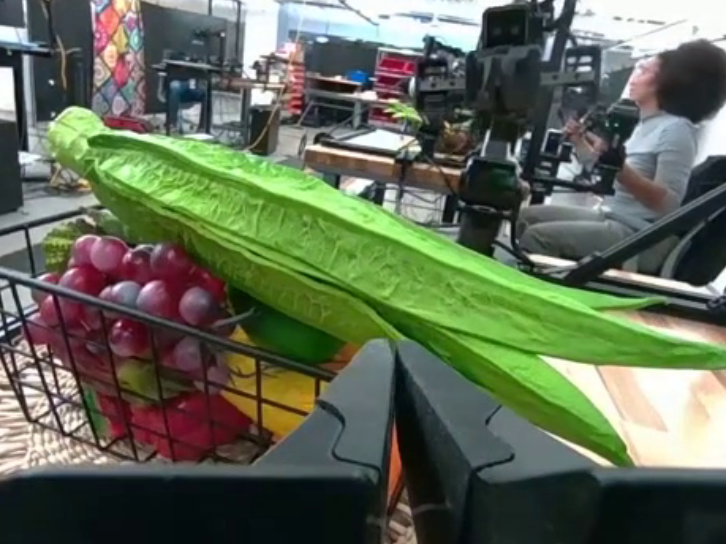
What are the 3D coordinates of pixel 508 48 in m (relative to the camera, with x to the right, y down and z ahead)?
(0.154, -0.238, 0.546)

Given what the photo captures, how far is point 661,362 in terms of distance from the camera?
0.585 feet

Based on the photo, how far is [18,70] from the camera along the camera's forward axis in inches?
136.90

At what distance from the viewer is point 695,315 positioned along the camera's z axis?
69.6cm

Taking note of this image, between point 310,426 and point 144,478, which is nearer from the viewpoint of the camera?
point 144,478

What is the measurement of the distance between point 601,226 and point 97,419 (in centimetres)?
182.6

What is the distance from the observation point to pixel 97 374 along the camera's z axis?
273mm

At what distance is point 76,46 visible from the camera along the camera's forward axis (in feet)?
13.386

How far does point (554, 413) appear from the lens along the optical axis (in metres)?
0.172

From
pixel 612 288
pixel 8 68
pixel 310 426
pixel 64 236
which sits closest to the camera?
pixel 310 426

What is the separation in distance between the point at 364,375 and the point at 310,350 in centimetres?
16.8

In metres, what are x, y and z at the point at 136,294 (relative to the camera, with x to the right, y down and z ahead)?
(-0.109, 0.011, 0.245)

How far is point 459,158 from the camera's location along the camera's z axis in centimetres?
185.5

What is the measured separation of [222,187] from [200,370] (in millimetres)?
92

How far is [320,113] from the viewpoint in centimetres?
559.9

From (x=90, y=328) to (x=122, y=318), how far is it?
26mm

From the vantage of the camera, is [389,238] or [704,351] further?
[389,238]

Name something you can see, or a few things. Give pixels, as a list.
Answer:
- basket (2, 320)
